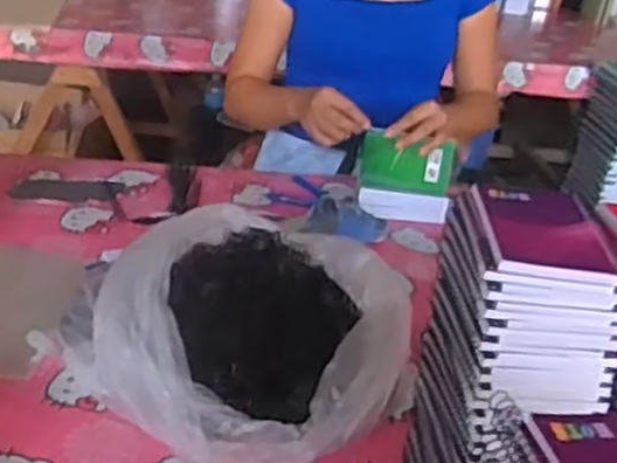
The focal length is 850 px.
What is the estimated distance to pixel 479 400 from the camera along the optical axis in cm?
57.4

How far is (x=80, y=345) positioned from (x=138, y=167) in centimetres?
56.7

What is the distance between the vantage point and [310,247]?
0.950 metres

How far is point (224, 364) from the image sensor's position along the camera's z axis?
2.626 feet

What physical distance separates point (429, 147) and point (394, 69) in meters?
0.297

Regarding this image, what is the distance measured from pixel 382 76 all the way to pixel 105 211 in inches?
23.14

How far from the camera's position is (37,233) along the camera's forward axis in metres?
1.137

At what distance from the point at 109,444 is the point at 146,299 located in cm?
14.3

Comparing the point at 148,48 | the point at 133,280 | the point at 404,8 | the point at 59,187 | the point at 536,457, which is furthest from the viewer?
the point at 148,48

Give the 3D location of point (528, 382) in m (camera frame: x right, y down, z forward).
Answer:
(0.144, 0.099, 0.567)

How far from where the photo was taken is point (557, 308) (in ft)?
1.794

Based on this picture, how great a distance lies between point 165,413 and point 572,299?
1.251ft

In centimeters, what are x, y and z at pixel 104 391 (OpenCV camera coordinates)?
(-19.8, 15.5, 81.8)

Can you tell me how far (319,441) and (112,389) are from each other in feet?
0.671

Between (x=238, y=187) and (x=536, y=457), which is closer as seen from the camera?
(x=536, y=457)

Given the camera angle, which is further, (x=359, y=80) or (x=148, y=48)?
(x=148, y=48)

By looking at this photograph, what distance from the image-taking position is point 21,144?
2437 millimetres

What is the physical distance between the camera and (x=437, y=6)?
146.8 centimetres

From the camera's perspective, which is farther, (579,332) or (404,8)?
(404,8)

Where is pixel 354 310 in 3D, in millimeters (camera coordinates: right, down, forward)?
(46, 80, 866)

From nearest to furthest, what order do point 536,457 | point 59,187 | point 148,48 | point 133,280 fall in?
point 536,457, point 133,280, point 59,187, point 148,48

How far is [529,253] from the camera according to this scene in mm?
558

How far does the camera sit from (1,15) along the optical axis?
102.0 centimetres
